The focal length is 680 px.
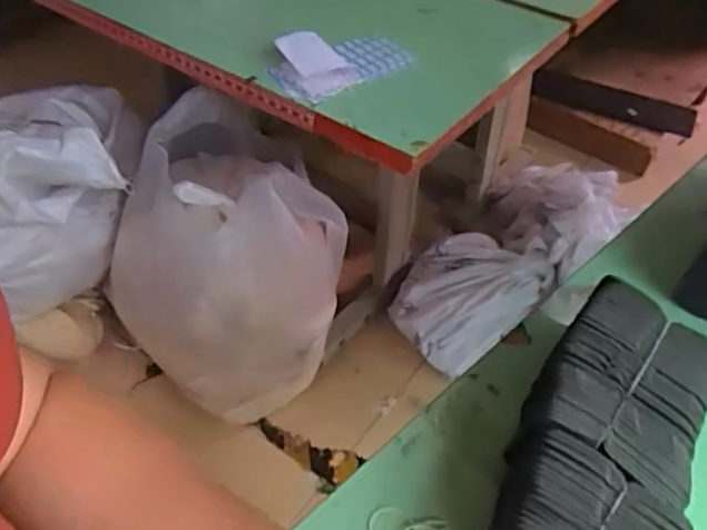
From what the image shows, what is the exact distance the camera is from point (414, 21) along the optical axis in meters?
1.35

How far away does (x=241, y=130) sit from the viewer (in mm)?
1456

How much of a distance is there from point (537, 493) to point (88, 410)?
1.126ft

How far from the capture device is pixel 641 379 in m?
0.62

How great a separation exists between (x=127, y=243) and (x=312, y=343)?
439 mm

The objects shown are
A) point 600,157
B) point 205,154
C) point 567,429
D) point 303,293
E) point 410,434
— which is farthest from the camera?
point 600,157

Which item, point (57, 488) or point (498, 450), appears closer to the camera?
point (57, 488)

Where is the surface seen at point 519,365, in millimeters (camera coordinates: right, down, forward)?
(180, 109, 740)

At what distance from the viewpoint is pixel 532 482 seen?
0.54 meters

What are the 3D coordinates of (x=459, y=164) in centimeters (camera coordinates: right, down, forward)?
(28.8, -27.4, 185.6)

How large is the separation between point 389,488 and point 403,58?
0.78 m

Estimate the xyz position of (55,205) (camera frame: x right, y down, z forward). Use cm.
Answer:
(-59.3, -11.8, 135.5)

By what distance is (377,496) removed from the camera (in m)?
0.64

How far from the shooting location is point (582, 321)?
2.146ft

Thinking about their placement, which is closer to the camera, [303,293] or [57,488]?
[57,488]

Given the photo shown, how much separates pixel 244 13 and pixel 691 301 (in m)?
1.08

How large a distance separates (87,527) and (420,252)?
1.41m

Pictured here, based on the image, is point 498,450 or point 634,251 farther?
point 634,251

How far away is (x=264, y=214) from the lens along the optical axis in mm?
1279

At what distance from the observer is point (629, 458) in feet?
1.87

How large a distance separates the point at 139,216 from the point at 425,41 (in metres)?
0.67

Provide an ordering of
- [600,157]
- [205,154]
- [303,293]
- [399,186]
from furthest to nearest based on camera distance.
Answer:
[600,157] > [399,186] > [205,154] > [303,293]

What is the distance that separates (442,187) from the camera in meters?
2.16
